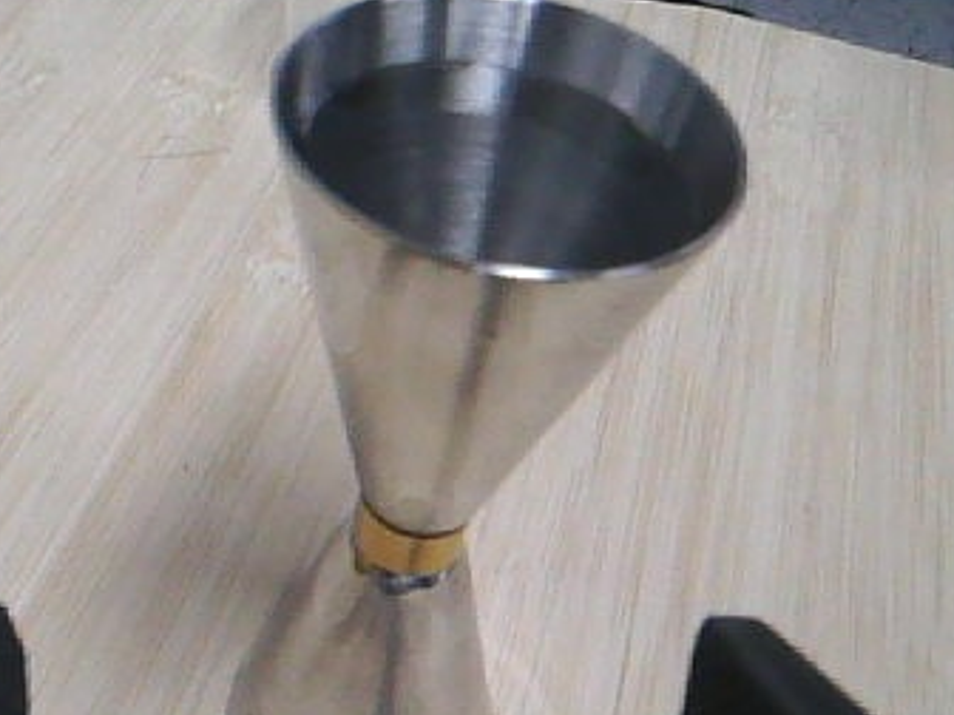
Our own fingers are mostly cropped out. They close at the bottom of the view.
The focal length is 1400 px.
How far is the jigger at <512, 168> displaced sideways from the gripper fingers?
right: 1.7 centimetres
How far is it, along the gripper's heading, from the fingertips to the jigger at <512, 168>?
around 4.6 centimetres
In the wrist cam, what up/down offset separates the end effector's pointing axis from the jigger at <512, 168>?
up: 3.4 centimetres
